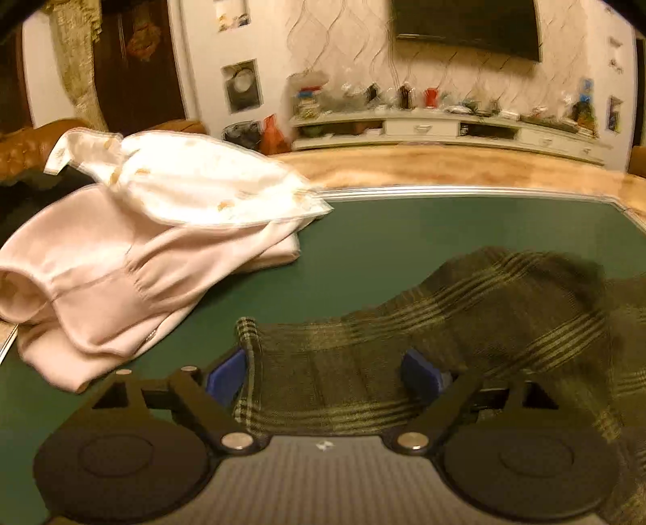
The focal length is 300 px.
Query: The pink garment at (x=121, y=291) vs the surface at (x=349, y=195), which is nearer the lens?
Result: the pink garment at (x=121, y=291)
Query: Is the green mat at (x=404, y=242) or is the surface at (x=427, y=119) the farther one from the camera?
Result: the surface at (x=427, y=119)
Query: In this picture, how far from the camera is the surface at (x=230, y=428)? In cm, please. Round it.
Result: approx. 6cm
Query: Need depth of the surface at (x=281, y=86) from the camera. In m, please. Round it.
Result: approx. 1.66m
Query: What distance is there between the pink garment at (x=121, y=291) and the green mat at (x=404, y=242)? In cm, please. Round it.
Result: approx. 23cm
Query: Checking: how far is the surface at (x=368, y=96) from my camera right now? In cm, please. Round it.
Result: approx. 161cm
